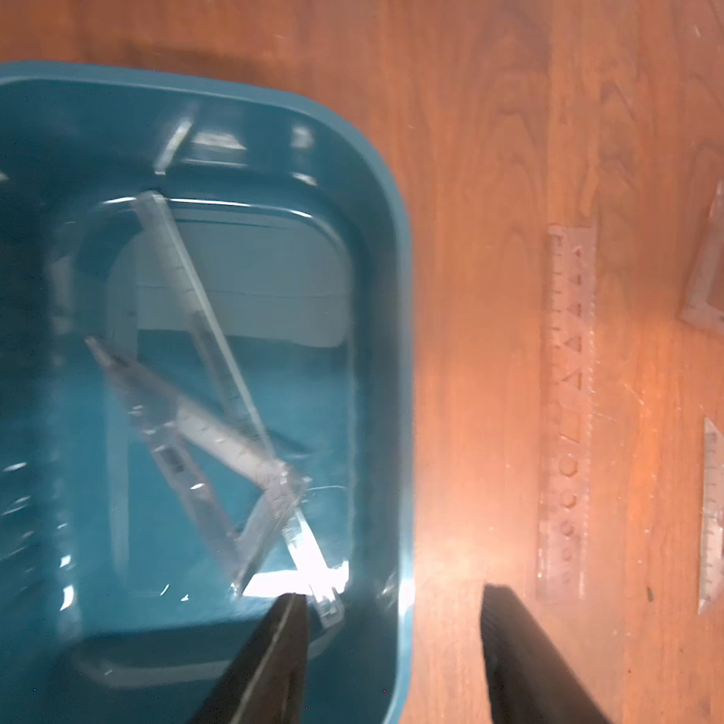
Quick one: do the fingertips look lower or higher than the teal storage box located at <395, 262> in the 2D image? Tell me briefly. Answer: The fingertips are lower in the 2D image.
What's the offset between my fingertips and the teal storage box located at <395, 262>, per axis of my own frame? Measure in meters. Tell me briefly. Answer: 0.002 m left, 0.052 m up and 0.090 m forward.
